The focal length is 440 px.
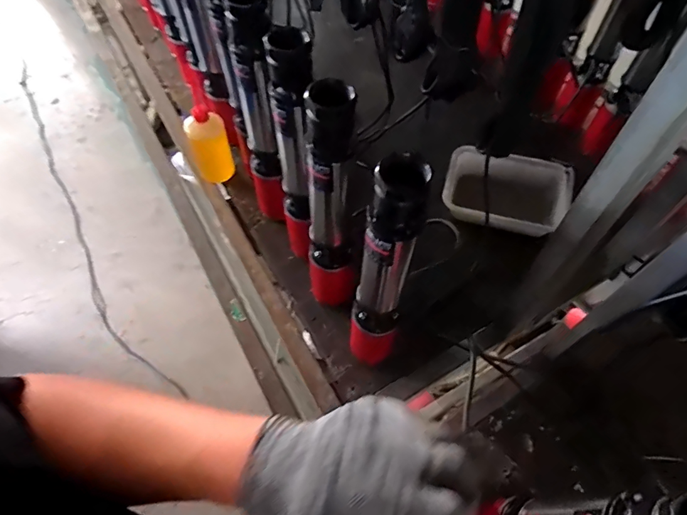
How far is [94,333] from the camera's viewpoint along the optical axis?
1745 millimetres

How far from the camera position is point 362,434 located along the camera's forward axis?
0.898ft

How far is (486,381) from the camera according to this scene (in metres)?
0.74

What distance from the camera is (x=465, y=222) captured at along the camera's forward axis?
0.90 meters

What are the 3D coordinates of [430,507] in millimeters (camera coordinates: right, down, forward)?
(49, 141, 243)

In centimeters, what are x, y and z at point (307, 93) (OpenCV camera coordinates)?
(-3.8, -17.8, 48.3)

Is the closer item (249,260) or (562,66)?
(249,260)

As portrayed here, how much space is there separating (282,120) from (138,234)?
5.030 feet

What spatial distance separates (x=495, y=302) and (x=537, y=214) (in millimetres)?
299

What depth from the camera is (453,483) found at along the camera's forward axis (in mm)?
256

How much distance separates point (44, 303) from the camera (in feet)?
5.55

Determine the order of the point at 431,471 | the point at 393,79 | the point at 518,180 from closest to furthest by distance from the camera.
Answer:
1. the point at 431,471
2. the point at 518,180
3. the point at 393,79

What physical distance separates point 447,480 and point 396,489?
3.3 centimetres

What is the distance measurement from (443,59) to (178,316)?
140.2 cm

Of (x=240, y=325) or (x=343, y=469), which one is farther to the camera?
(x=240, y=325)

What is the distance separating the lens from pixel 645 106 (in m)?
0.38

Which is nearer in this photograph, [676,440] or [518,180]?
[676,440]

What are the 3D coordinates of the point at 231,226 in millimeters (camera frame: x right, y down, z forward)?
(-233, -66, 930)

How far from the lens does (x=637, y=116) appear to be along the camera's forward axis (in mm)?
394

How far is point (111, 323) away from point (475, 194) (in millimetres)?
1434

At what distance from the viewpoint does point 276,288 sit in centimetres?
85.0

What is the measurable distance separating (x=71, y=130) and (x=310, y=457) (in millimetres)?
2296

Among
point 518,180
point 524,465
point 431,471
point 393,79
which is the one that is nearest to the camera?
point 431,471
